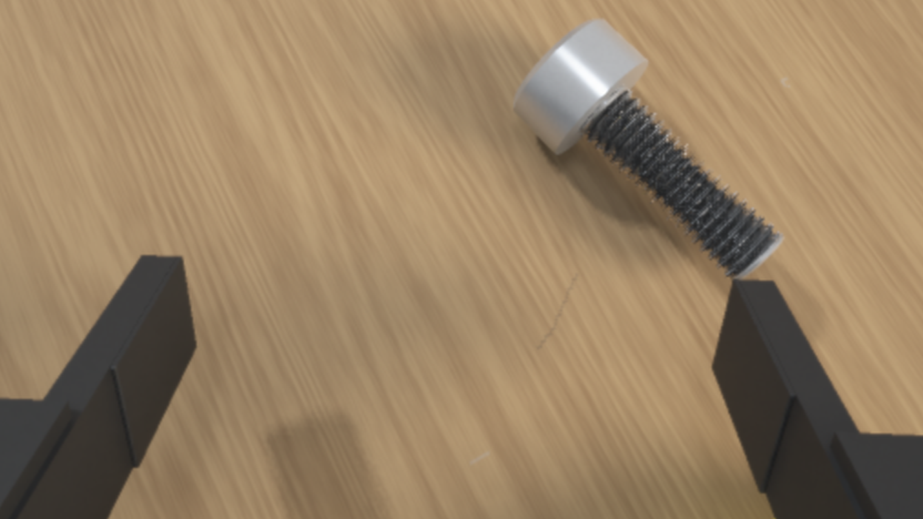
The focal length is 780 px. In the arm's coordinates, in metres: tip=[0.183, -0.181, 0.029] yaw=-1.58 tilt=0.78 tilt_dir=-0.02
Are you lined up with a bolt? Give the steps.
Bolt: pixel (619, 126)
Where the gripper would land, going straight down: (454, 329)
Gap right in the picture: about 0.036 m
Gap up in the picture: about 0.045 m
Picture right, in the arm's axes = (cos(yaw), sin(yaw)) = (cos(-1.58), sin(-1.58)) = (-0.009, -1.000)
Picture up, in the arm's axes = (-sin(yaw), cos(yaw)) = (1.000, -0.009)
Move = gap right * picture right + gap up * picture up = 0.036 * (-0.009, -1.000) + 0.045 * (1.000, -0.009) = (0.045, -0.036) m
Goal = tip + move = (0.183, -0.181) + (0.045, -0.036) = (0.228, -0.217) m
Length of the move = sqrt(0.045^2 + (-0.036)^2) = 0.058 m
Lined up (within 0.02 m)? 0.058 >= 0.02, so no
